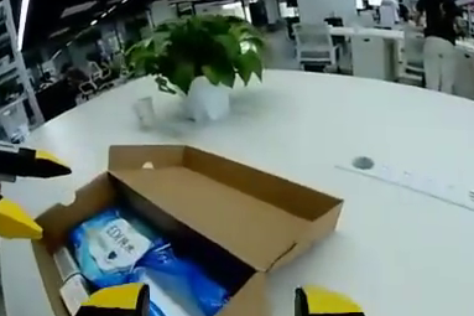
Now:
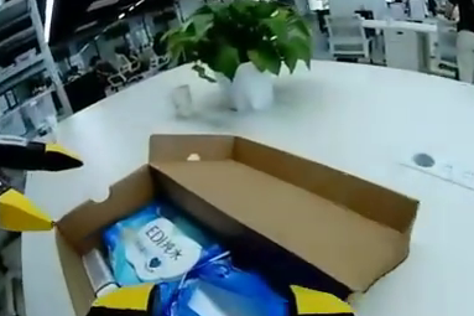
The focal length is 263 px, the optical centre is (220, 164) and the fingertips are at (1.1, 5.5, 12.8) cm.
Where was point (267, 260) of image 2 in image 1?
[199, 250]
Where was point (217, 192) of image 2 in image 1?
[163, 195]
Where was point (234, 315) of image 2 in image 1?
[169, 292]
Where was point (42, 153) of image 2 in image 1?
[32, 159]
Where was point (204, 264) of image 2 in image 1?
[149, 253]
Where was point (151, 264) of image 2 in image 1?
[109, 257]
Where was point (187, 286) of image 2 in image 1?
[135, 272]
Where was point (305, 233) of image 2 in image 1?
[230, 227]
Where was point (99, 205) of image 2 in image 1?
[67, 208]
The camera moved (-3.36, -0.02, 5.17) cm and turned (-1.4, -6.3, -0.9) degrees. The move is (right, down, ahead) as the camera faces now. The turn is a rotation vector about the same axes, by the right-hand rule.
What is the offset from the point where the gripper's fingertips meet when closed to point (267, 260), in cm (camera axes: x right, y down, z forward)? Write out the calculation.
Match in image 1: (199, 250)
Lens distortion: too large to triangulate
Depth by eye ≈ 19.8 cm
Right of the camera ≈ 3.8 cm
Down from the camera ≈ 7.7 cm
From the fingertips = (right, down, depth) − fingertips = (3.8, 7.7, 19.8) − (1.1, 5.5, 12.8) = (2.7, 2.2, 7.0) cm
Between the fingers? no
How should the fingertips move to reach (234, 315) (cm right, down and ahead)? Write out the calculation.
Match in image 1: (169, 292)
Lens distortion: too large to triangulate
Depth by eye ≈ 17.1 cm
Right of the camera ≈ 1.0 cm
Down from the camera ≈ 11.1 cm
From the fingertips = (right, down, depth) − fingertips = (1.0, 11.1, 17.1) − (1.1, 5.5, 12.8) = (-0.1, 5.6, 4.3) cm
Between the fingers? no
